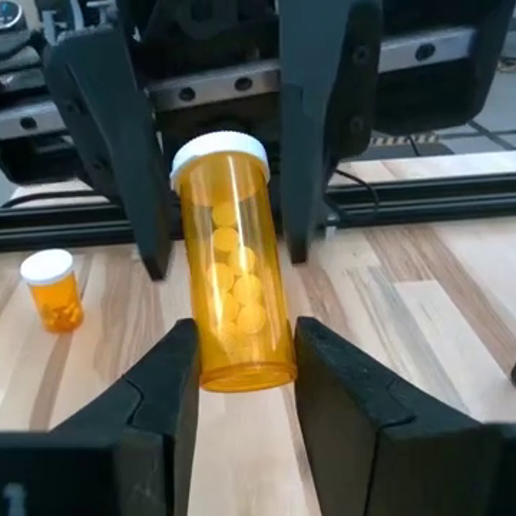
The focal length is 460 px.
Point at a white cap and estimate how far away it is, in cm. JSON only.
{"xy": [45, 267], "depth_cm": 40.2}
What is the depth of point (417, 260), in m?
0.485
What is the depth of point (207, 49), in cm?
16.1
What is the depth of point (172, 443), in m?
0.062
